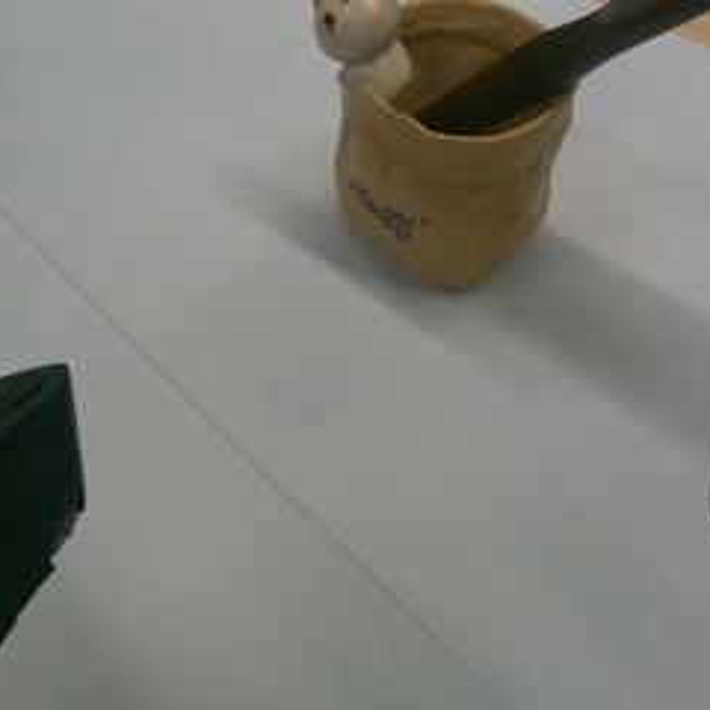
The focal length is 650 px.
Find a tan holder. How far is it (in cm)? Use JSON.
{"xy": [445, 196], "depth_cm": 21.1}
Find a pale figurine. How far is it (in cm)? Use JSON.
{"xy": [371, 60], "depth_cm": 20.3}
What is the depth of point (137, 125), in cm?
32.5
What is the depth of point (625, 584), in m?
0.196
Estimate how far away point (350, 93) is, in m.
0.212
